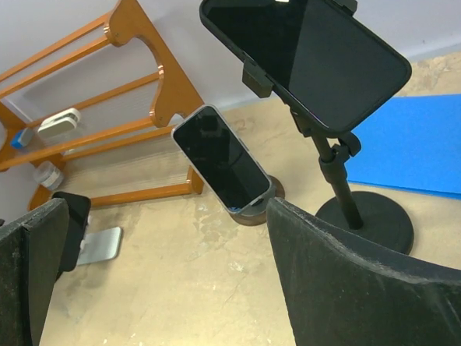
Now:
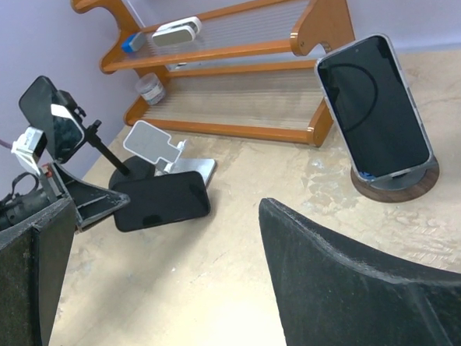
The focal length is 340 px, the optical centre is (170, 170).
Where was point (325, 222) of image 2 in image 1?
[218, 254]
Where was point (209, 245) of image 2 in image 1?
[132, 306]
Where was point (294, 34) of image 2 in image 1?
[152, 112]
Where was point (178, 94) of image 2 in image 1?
[76, 175]
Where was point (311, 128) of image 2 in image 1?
[188, 181]
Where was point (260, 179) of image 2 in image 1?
[162, 233]
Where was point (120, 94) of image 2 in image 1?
[19, 187]
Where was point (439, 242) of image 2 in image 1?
hidden
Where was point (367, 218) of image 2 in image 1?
[247, 241]
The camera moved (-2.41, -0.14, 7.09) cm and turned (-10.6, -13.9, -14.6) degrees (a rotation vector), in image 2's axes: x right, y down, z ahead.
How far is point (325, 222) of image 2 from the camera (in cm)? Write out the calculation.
In image 1: (218, 254)
Lens distortion: small
Without the rotation = (218, 254) rotated by (10.6, 13.9, 14.6) degrees = (287, 213)
Disparity in x = 287 - 325 = -38 px
Pixels from centre = 287 - 170 = 117 px
Depth = (focal length × move right - pixels from centre × move ahead) / disparity = (340 × (-2.41) - 117 × 7.09) / (-38) = (-819.4 - 829.53) / (-38) = -1648.93 / (-38) = 43.4 cm
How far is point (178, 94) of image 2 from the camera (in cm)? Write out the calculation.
In image 1: (76, 175)
Lens distortion: small
Without the rotation = (76, 175) rotated by (10.6, 13.9, 14.6) degrees = (169, 100)
Disparity in x = 169 - 178 = -9 px, too small to triangulate
Depth ≈ 83.4 cm
